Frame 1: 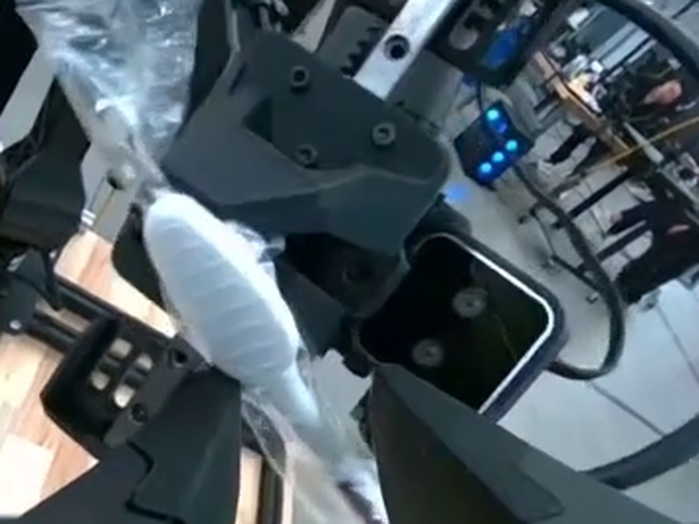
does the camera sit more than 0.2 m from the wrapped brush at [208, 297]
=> no
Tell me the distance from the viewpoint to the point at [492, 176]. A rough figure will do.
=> About 5.3 m.
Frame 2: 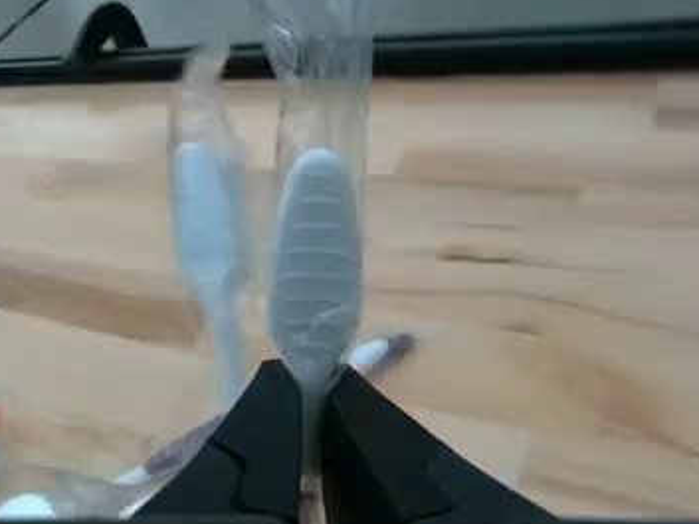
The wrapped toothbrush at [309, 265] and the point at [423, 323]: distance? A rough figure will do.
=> About 0.2 m.
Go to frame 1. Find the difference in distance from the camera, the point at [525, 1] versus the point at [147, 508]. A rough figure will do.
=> Roughly 0.1 m farther from the camera.
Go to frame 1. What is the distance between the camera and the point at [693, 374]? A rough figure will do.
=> Its depth is about 6.1 m.
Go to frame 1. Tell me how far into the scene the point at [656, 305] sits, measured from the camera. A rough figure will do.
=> Somewhere near 6.5 m.
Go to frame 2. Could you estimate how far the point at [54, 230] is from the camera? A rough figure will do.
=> Looks like 0.4 m.
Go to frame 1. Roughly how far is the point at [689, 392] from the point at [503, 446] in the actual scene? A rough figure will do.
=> It's about 6.3 m.
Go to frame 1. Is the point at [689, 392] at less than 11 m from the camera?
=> yes
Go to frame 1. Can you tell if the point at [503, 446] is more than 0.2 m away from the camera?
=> no
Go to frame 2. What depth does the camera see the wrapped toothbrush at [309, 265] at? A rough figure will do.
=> Depth: 0.1 m.
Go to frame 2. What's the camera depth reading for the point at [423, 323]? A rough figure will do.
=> Depth: 0.3 m.
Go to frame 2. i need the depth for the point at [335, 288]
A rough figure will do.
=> It's about 0.1 m away.
